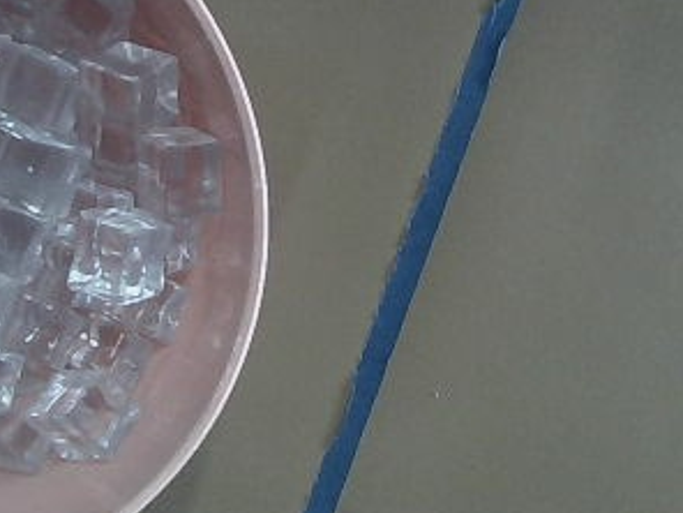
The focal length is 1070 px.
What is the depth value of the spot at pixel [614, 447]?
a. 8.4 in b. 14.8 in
b.
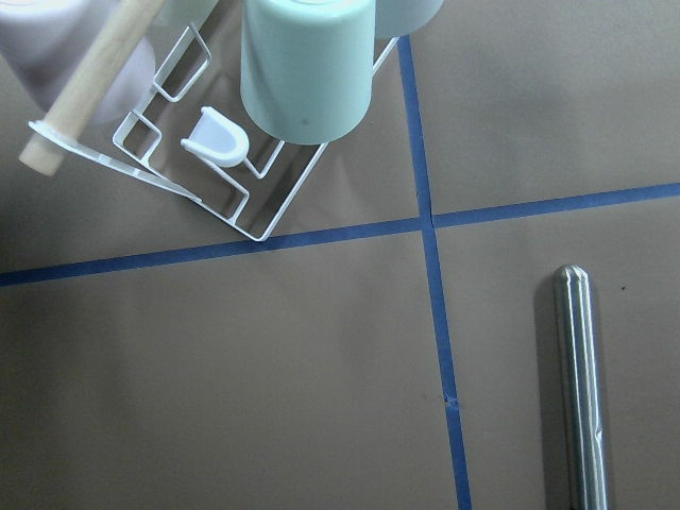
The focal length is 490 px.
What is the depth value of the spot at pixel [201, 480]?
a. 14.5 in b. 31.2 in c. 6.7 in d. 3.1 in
a.
